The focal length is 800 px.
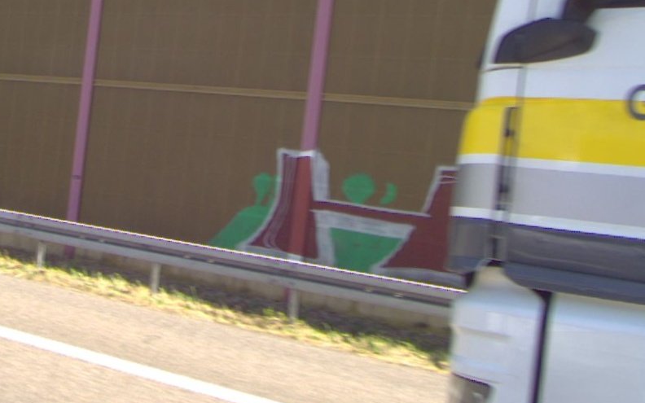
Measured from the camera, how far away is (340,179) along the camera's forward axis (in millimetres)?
11406

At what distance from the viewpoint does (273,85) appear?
463 inches

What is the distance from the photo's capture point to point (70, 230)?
415 inches

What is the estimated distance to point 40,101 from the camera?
43.5 feet

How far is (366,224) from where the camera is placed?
11253 mm

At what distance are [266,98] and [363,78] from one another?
1.45 m

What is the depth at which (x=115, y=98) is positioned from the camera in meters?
12.7

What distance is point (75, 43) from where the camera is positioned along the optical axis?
1299 cm

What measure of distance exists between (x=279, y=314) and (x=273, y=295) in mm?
848

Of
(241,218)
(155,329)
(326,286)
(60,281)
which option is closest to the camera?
(155,329)

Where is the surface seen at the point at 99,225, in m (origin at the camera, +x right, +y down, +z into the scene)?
(-3.63, 0.38, 12.76)

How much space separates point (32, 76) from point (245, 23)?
4118 mm

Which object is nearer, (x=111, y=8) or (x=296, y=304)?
(x=296, y=304)

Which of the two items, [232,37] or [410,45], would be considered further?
[232,37]

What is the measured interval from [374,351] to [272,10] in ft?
17.3

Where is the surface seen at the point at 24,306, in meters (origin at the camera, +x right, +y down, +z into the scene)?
(-3.23, 1.12, 8.38)

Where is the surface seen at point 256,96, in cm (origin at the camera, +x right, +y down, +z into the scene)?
(-98, -148, 1182)

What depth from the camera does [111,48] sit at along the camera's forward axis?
1273 cm

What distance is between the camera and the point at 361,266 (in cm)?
1127

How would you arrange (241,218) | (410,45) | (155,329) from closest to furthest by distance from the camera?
(155,329)
(410,45)
(241,218)

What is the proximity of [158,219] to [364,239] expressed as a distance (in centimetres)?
328

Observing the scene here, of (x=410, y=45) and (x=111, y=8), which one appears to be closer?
(x=410, y=45)

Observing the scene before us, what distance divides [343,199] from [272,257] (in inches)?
52.6
